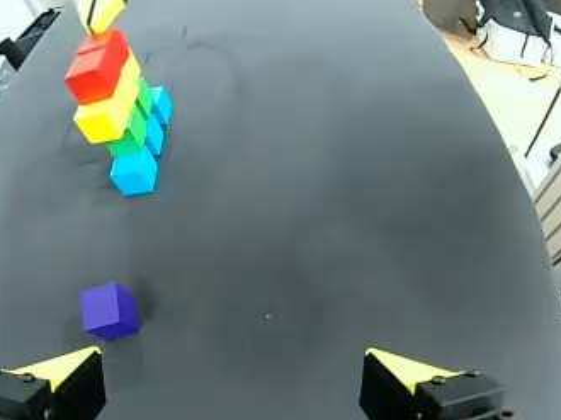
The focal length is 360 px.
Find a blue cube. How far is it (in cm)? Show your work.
Pixel: (133, 174)
Edges: (128, 154), (142, 194)
Size in the image = √((142 − 128)² + (194 − 154)²) = 42 px
Real size ≈ 3.7 cm
Depth = focal length × real size ÷ size in the image = 360 × 3.7 ÷ 42 = 31.7 cm
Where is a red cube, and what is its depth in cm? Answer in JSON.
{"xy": [96, 70], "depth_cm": 22.9}
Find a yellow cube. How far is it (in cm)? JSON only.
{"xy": [102, 121], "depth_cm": 25.2}
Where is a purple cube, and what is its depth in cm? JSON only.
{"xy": [109, 313], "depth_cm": 22.8}
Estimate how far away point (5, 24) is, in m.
2.022
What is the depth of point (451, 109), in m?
0.292
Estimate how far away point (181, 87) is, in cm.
38.4
